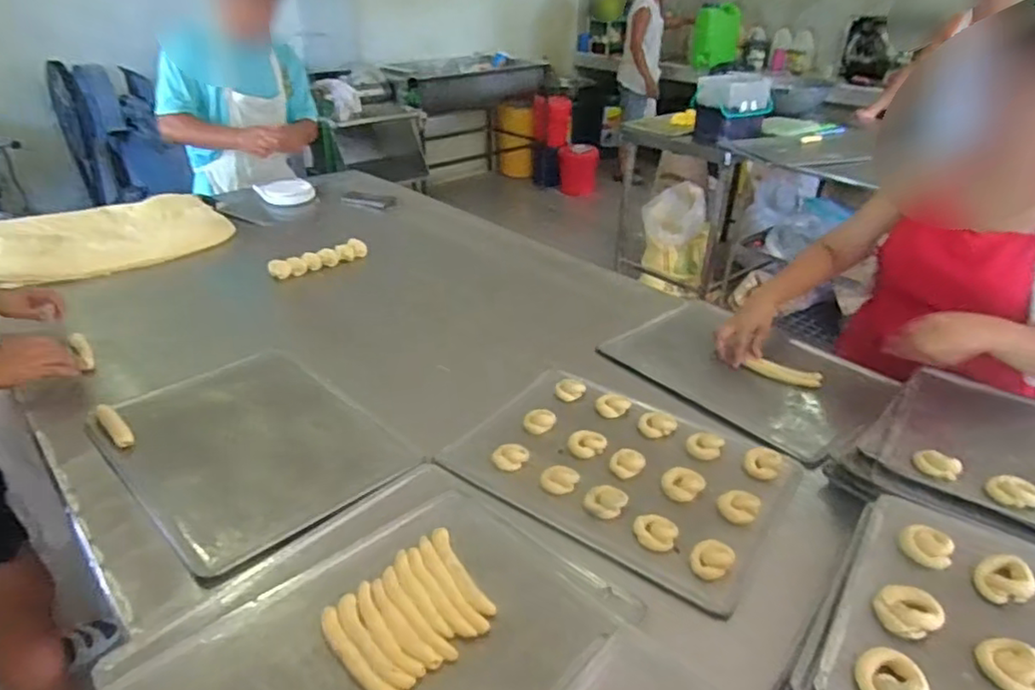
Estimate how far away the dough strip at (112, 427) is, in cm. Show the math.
Endpoints: (98, 405), (131, 447)
Physical span ≈ 8.3 cm
Span in pixels = √((131 − 98)² + (447 − 405)²) = 53 px
Focal length ≈ 640 px
Depth = focal length × physical span / span in pixels = 640 × 8.3 / 53 = 100.2 cm
